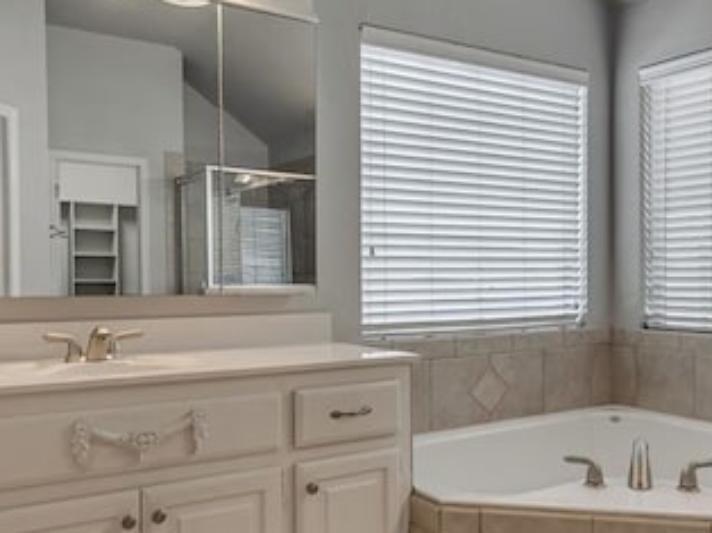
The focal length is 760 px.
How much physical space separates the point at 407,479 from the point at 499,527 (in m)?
0.30

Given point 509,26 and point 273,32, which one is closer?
point 273,32

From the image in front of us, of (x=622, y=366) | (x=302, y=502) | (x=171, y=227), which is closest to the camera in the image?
(x=302, y=502)

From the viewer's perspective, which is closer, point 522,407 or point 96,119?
point 96,119

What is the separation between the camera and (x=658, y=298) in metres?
3.21

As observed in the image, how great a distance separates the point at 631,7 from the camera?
3.28m

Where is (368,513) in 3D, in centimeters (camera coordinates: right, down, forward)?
(4, 69, 211)

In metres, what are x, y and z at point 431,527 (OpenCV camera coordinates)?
(0.22, 0.74, 2.12)

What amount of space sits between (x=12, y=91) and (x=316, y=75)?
0.95 metres

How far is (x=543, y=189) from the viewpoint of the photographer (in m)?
3.21

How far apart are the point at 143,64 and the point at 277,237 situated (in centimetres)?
67

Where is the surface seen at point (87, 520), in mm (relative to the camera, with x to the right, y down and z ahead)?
(-589, 563, 1726)

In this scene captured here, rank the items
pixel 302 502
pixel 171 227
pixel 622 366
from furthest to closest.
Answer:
pixel 622 366 > pixel 171 227 > pixel 302 502

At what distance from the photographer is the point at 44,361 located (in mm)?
2097

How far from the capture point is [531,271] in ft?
10.4

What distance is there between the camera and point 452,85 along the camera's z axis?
2.97 m

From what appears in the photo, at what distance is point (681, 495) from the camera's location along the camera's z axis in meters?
2.34

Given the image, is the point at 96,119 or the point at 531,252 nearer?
the point at 96,119

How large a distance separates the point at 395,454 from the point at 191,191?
1019 millimetres

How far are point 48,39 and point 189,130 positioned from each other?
45cm

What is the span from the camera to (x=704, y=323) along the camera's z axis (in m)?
3.03

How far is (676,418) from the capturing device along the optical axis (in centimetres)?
303

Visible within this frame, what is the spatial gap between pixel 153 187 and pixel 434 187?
3.60 ft
